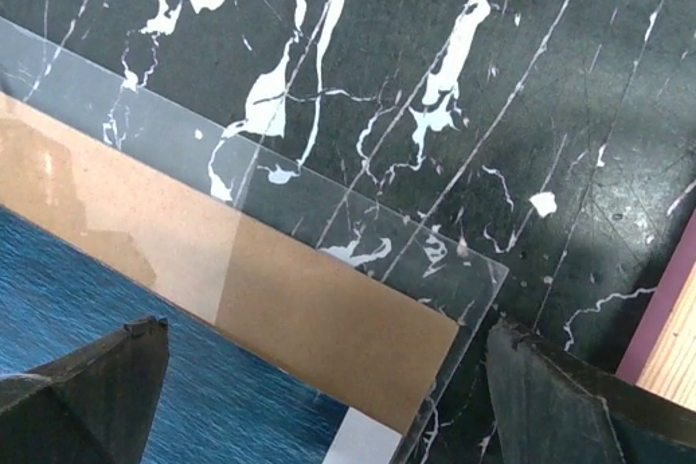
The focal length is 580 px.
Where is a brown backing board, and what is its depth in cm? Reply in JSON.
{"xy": [290, 303], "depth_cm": 16.7}
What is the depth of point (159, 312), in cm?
17.9
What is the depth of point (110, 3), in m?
0.174
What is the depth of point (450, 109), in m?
0.150
